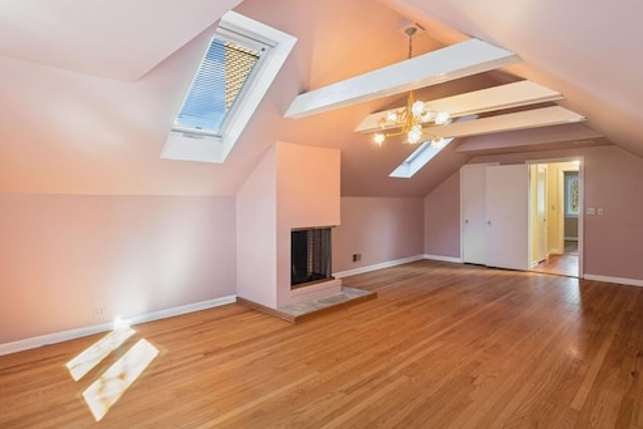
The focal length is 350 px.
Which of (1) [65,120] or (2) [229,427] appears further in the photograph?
(1) [65,120]

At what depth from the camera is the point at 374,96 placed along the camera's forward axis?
306 cm

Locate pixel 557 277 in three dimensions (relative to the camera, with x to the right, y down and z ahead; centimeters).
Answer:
(408, 107, 616)

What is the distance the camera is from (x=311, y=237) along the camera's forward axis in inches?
200

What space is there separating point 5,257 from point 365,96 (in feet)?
11.8

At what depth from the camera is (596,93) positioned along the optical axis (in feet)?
8.20

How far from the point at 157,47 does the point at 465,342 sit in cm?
366

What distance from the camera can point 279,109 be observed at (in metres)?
3.66

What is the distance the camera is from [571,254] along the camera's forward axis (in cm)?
862

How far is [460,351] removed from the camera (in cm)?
336

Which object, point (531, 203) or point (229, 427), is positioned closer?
point (229, 427)

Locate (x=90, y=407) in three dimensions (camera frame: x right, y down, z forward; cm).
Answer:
(-158, 131, 245)

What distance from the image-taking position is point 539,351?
335cm

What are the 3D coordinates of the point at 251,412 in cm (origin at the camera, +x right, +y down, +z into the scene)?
(-47, 130, 239)

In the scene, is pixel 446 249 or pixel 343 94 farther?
pixel 446 249

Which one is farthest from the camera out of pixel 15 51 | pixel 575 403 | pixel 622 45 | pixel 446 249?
pixel 446 249

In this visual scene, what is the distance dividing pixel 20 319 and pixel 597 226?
312 inches

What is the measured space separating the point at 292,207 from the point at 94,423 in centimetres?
272

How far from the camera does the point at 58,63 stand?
216 centimetres

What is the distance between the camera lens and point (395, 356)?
324cm

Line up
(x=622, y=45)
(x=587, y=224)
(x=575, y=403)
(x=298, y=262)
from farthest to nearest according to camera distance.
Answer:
(x=587, y=224) > (x=298, y=262) > (x=575, y=403) > (x=622, y=45)

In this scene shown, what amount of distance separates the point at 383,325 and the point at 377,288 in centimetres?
154

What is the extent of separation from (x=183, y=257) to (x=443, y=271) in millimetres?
4762
